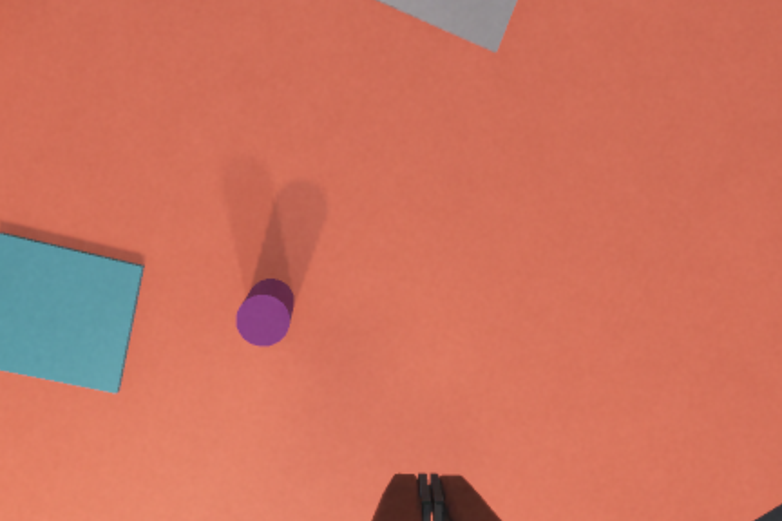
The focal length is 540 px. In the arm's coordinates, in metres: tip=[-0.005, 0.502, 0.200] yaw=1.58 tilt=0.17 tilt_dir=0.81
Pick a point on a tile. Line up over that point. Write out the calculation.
Tile: at (58, 313)
Going straight down, the gripper lands at: (373, 324)
Offset right in the picture ≈ -0.145 m
Offset up in the picture ≈ 0.008 m
Picture right, in the arm's axes = (cos(yaw), sin(yaw)) = (cos(1.58), sin(1.58)) = (-0.009, 1.000)
Picture up, in the arm's axes = (-sin(yaw), cos(yaw)) = (-1.000, -0.009)
Move = offset right × picture right + offset up × picture up = -0.145 × (-0.009, 1.000) + 0.008 × (-1.000, -0.009) = (-0.007, -0.145) m
Goal = tip + move = (-0.005, 0.502) + (-0.007, -0.145) = (-0.012, 0.357) m
Distance to move = √((-0.007)² + (-0.145)²) = 0.145 m
Lined up already (within 0.02 m)? 0.145 ≥ 0.02, so no
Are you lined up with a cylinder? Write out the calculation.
Cylinder: at (265, 313)
Going straight down, the gripper lands at: (373, 324)
Offset right in the picture ≈ -0.049 m
Offset up in the picture ≈ 0.015 m
Picture right, in the arm's axes = (cos(yaw), sin(yaw)) = (cos(1.58), sin(1.58)) = (-0.009, 1.000)
Picture up, in the arm's axes = (-sin(yaw), cos(yaw)) = (-1.000, -0.009)
Move = offset right × picture right + offset up × picture up = -0.049 × (-0.009, 1.000) + 0.015 × (-1.000, -0.009) = (-0.015, -0.049) m
Goal = tip + move = (-0.005, 0.502) + (-0.015, -0.049) = (-0.020, 0.453) m
Distance to move = √((-0.015)² + (-0.049)²) = 0.051 m
Lined up (within 0.02 m)? 0.051 ≥ 0.02, so no
